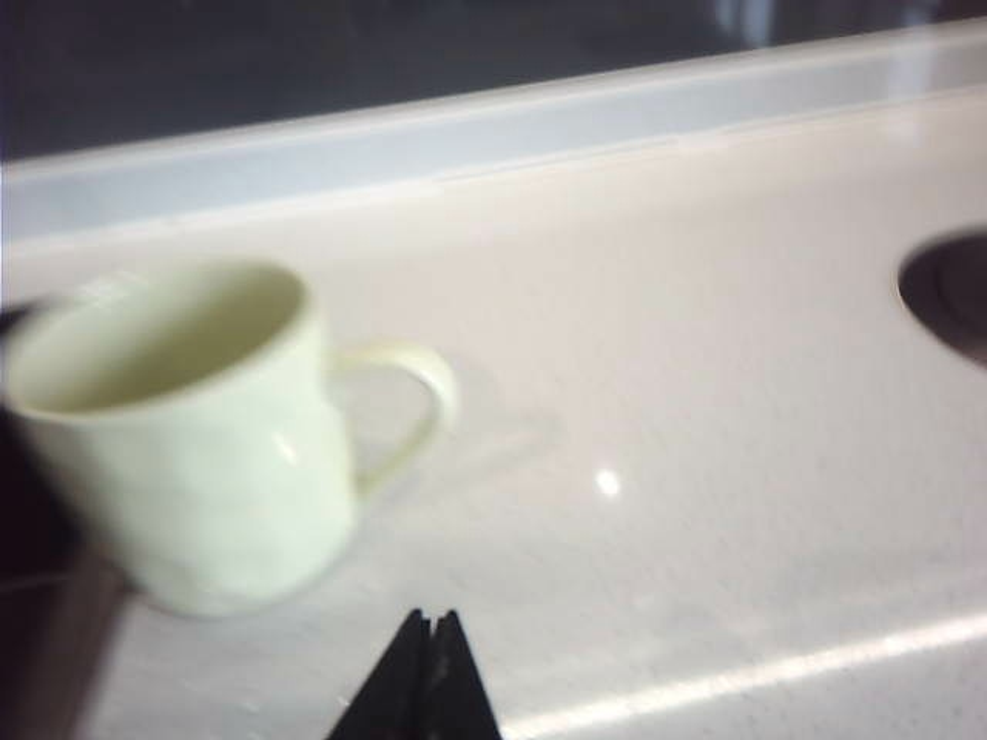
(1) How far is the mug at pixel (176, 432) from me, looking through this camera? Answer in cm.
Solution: Its depth is about 18.7 centimetres.
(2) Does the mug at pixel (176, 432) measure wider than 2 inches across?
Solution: Yep
